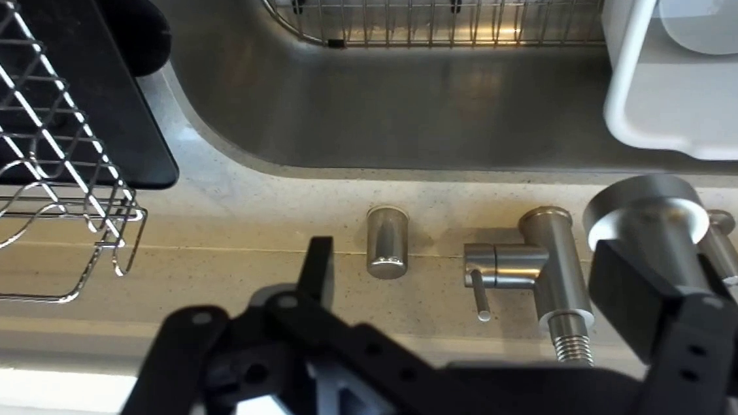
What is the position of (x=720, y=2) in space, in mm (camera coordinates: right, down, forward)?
(352, -205, 477)

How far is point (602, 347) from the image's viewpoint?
0.468 metres

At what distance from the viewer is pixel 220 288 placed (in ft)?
1.822

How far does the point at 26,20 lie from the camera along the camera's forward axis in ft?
0.970

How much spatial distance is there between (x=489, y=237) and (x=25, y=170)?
0.440 metres

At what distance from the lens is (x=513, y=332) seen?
0.506 m

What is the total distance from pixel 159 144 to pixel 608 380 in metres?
0.363

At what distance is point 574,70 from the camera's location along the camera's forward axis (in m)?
0.572

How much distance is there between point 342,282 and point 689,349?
476 mm

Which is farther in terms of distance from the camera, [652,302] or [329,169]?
[329,169]

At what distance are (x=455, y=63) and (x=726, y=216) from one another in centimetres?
33.1

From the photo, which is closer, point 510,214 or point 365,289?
point 510,214

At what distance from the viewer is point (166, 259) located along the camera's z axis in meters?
0.584

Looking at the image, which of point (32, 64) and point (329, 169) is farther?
point (329, 169)

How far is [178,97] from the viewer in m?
0.423

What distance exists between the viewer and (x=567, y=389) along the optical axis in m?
0.090

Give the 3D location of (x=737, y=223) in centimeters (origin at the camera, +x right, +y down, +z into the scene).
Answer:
(37.5, 1.6, 48.8)
